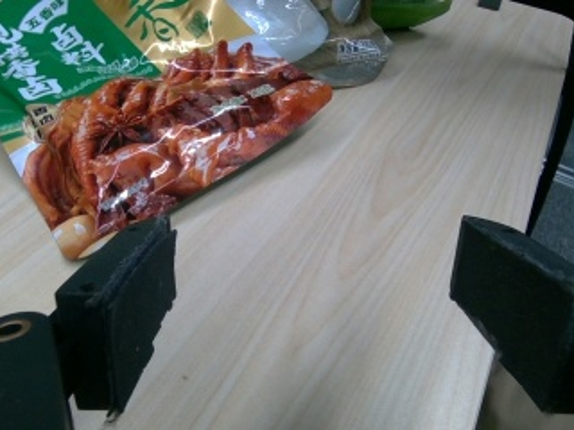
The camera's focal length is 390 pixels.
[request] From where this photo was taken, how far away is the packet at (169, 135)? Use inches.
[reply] 8.0 inches
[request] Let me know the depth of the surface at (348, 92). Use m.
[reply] 0.274 meters
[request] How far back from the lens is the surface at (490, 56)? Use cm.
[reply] 32.5 centimeters
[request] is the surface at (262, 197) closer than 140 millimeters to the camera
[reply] nope
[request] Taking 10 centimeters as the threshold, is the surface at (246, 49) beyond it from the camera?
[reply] yep
